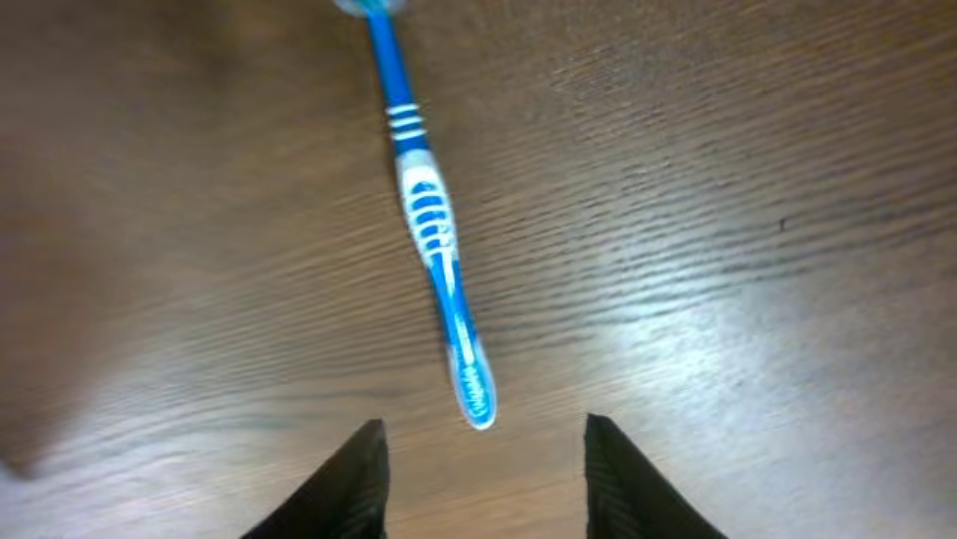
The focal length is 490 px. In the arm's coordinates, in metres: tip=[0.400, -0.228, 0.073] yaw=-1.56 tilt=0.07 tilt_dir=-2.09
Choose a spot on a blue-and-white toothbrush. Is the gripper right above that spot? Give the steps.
Blue-and-white toothbrush: at (426, 204)
Spot straight below the gripper: (460, 265)
Offset right in the image: about -0.010 m
Offset up in the image: about 0.023 m
Image right, in the arm's axes = (cos(yaw), sin(yaw)) = (cos(-1.56), sin(-1.56)) = (0.011, -1.000)
Image up, in the arm's axes = (-sin(yaw), cos(yaw)) = (1.000, 0.011)
Move = offset right * image right + offset up * image up = -0.010 * (0.011, -1.000) + 0.023 * (1.000, 0.011) = (0.023, 0.010) m
Goal = tip + move = (0.400, -0.228) + (0.023, 0.010) = (0.423, -0.218) m
Length of the move = sqrt(0.023^2 + 0.010^2) = 0.025 m
Lined up (within 0.02 m)? 0.025 >= 0.02, so no
